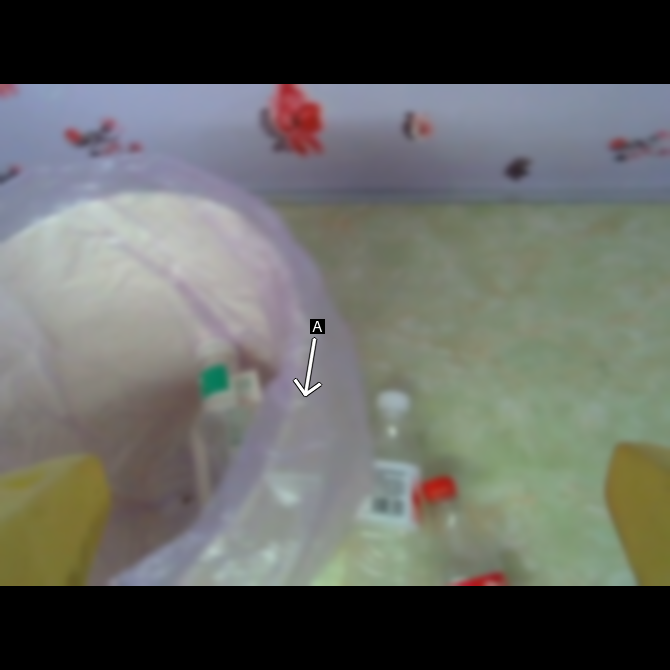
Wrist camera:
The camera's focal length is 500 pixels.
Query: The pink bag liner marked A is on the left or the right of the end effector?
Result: left
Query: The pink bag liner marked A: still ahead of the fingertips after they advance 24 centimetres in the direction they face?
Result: no
